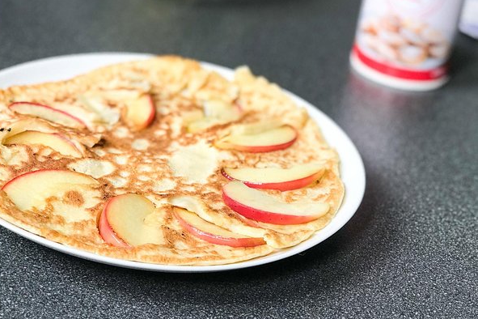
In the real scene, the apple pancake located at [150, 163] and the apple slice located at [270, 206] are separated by 9.0 cm, point to point.
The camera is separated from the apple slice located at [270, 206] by 63.7 cm.
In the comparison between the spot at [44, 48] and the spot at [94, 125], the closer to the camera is the spot at [94, 125].
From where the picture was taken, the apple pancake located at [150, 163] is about 67.6 cm away.
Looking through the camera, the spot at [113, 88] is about 75.9 cm away.
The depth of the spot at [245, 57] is 93.2 cm.
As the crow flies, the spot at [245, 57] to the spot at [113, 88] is 20.5 cm.
